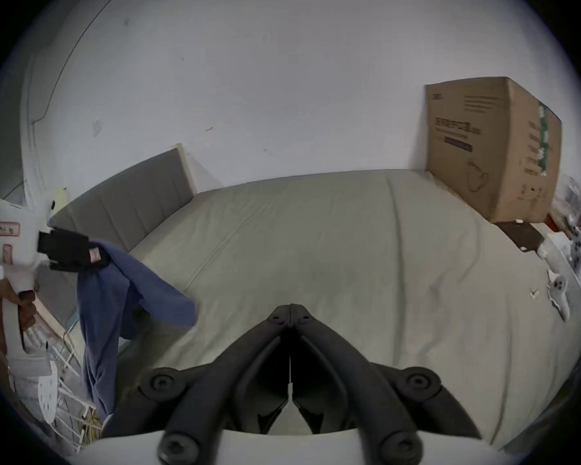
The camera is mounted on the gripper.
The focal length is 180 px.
camera-nearest of pixel (272, 87) and pixel (404, 309): Pixel (404, 309).
sensor-to-pixel (346, 326) distance: 273 mm.
pixel (199, 107) camera range: 863 mm.
closer to camera (pixel (424, 286) vs pixel (192, 249)): Pixel (424, 286).
true distance pixel (404, 309) to pixel (192, 249): 608 mm.
camera-to-pixel (255, 307) distance: 339 mm.
dist pixel (199, 107) to pixel (255, 307): 1154 mm.
Distance (pixel (272, 87), pixel (346, 326)): 1061 mm.
